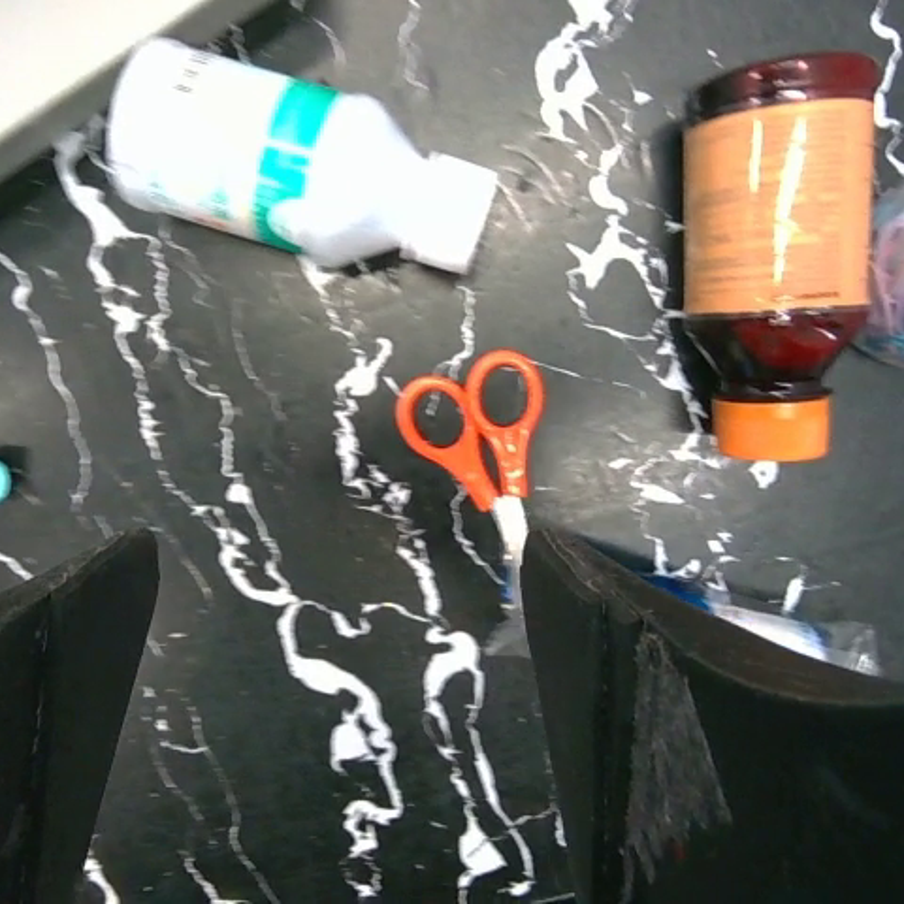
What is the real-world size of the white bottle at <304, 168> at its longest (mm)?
101 mm.

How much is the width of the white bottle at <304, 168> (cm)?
4.1 cm.

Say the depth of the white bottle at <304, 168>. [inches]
7.3 in.

